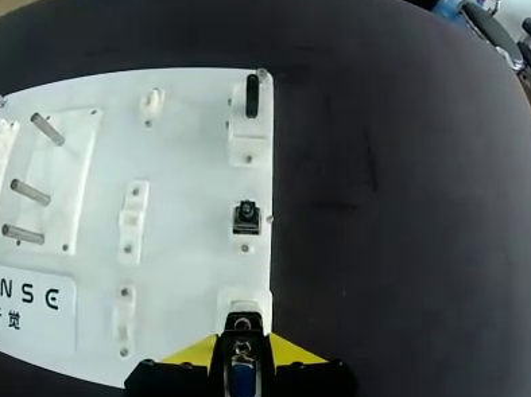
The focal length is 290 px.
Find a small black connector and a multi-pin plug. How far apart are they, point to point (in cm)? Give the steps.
Small black connector: at (245, 215), depth ≈ 16.8 cm
Multi-pin plug: at (240, 377), depth ≈ 8.9 cm
Offset in the image plane ≈ 6.0 cm
Depth offset = 16.8 - 8.9 = 7.9 cm
Distance = √(offset in the image plane² + depth offset²) = √(6.0² + 7.9²) = 9.9 cm
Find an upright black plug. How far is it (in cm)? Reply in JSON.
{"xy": [254, 97], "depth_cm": 16.0}
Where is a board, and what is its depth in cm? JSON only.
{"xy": [192, 190], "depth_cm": 19.0}
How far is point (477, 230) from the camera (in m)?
0.21
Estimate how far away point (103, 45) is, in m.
0.22
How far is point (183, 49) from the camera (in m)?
0.22
